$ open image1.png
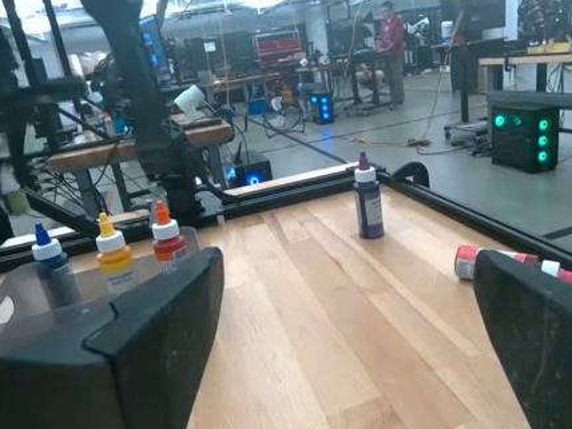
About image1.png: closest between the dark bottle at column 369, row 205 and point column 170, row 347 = point column 170, row 347
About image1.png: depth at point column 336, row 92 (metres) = 4.811
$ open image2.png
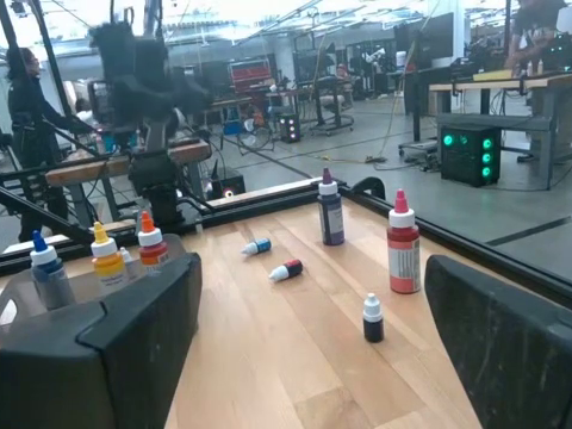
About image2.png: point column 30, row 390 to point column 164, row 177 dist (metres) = 0.689
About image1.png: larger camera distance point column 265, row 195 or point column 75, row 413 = point column 265, row 195
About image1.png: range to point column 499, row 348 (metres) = 0.094
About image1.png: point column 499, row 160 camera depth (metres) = 3.253
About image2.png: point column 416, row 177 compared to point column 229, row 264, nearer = point column 229, row 264
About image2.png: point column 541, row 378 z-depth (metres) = 0.067
